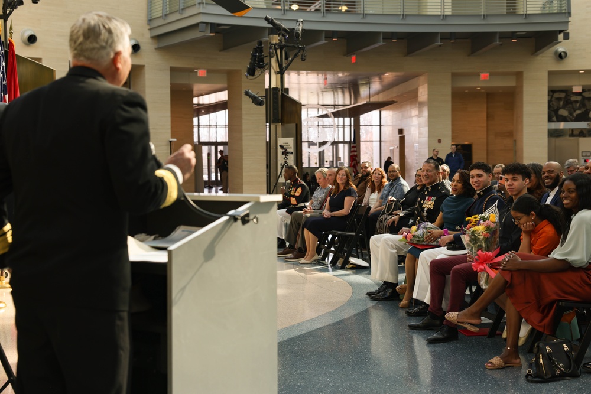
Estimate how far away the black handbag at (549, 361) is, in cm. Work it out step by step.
Endpoints: (525, 374), (580, 374)
Physical span ~ 33.5 cm
Apparent span = 580 - 525 = 55 px
Focal length ~ 610 px
Distance = focal length * physical span / apparent span = 610 * 33.5 / 55 = 371.5 cm
